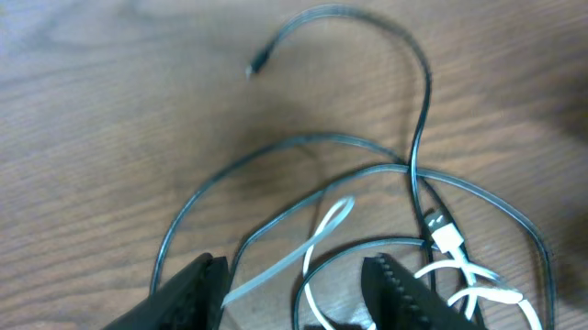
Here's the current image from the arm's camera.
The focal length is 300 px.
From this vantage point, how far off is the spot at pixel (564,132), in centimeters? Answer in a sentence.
The distance between the lens and the spot at pixel (564,132) is 22.6 cm.

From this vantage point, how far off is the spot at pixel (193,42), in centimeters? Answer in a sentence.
The distance between the lens and the spot at pixel (193,42) is 26.4 cm.

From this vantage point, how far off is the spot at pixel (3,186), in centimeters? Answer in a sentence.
The distance between the lens and the spot at pixel (3,186) is 23.8 cm.

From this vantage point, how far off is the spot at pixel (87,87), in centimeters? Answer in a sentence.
The distance between the lens and the spot at pixel (87,87) is 25.8 cm.

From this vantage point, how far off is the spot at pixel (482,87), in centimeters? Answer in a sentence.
The distance between the lens and the spot at pixel (482,87) is 23.9 cm.

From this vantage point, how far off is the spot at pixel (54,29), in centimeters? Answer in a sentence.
The distance between the lens and the spot at pixel (54,29) is 27.5 cm.

